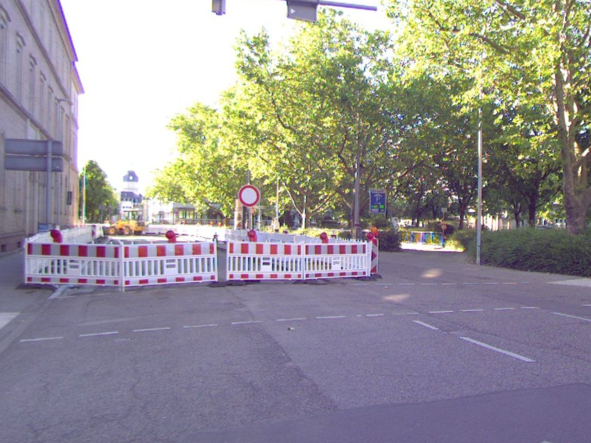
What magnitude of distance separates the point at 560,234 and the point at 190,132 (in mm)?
60915

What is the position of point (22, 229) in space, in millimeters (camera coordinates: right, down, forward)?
(-12094, 353, 26861)

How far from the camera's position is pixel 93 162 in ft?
268

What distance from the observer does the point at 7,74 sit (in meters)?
23.6

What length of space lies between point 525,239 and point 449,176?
2544 cm

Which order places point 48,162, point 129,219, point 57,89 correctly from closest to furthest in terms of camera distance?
1. point 48,162
2. point 57,89
3. point 129,219

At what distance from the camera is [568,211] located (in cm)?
1828

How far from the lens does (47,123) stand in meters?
35.4

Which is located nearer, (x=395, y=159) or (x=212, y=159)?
(x=395, y=159)

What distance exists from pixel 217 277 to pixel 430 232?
88.5 feet

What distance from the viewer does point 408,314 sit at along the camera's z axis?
9.29 metres

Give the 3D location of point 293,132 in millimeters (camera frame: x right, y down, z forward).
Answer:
(-27, -5034, 33146)

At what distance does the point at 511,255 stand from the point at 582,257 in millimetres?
3139

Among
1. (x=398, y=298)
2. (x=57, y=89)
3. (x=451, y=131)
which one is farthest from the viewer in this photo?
(x=57, y=89)

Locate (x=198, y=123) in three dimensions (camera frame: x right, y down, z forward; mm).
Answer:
(-12554, -12494, 76249)

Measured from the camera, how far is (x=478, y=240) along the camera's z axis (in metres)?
23.5

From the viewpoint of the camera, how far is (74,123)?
179 ft

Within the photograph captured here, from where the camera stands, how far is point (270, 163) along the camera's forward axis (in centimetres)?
4392

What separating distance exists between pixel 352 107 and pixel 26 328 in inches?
927

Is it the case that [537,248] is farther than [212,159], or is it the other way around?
[212,159]

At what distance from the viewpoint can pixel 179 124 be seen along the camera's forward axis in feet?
251

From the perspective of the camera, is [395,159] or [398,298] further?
[395,159]

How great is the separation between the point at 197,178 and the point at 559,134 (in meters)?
52.3
